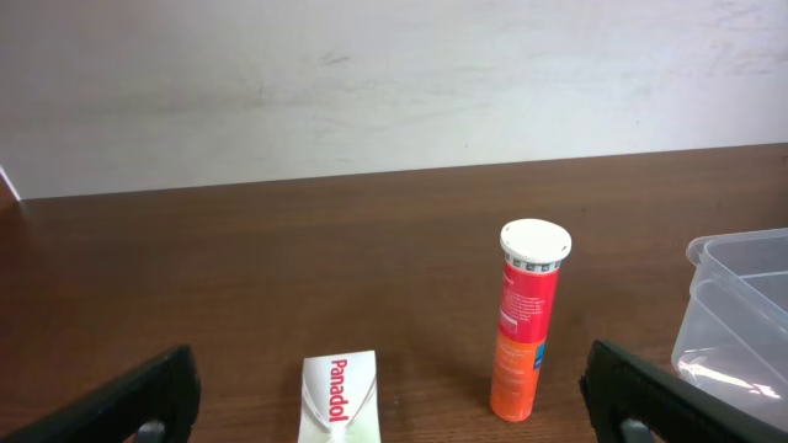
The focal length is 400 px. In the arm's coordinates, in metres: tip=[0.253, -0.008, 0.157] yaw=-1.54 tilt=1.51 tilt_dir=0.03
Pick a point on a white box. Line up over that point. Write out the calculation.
White box: at (337, 379)
Spot straight below the gripper: below the image
Error right in the image ≈ -0.044 m
Error up in the image ≈ 0.108 m
Image right, in the arm's axes = (cos(yaw), sin(yaw)) = (cos(-1.54), sin(-1.54)) = (0.031, -1.000)
Image up, in the arm's axes = (-sin(yaw), cos(yaw)) = (1.000, 0.031)
Move = error right × image right + error up × image up = -0.044 × (0.031, -1.000) + 0.108 × (1.000, 0.031) = (0.107, 0.047) m
Target = tip + move = (0.253, -0.008) + (0.107, 0.047) = (0.360, 0.039) m
Length of the move = √(0.107² + 0.047²) = 0.117 m
Lined up already (within 0.02 m)? 0.117 ≥ 0.02, so no
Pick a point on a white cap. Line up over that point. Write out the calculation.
White cap: at (534, 240)
Spot straight below the gripper: below the image
Error right in the image ≈ 0.069 m
Error up in the image ≈ 0.103 m
Image right, in the arm's axes = (cos(yaw), sin(yaw)) = (cos(-1.54), sin(-1.54)) = (0.031, -1.000)
Image up, in the arm's axes = (-sin(yaw), cos(yaw)) = (1.000, 0.031)
Move = error right × image right + error up × image up = 0.069 × (0.031, -1.000) + 0.103 × (1.000, 0.031) = (0.105, -0.066) m
Target = tip + move = (0.253, -0.008) + (0.105, -0.066) = (0.358, -0.074) m
Length of the move = √(0.105² + (-0.066)²) = 0.124 m
Lined up already (within 0.02 m)? 0.124 ≥ 0.02, so no
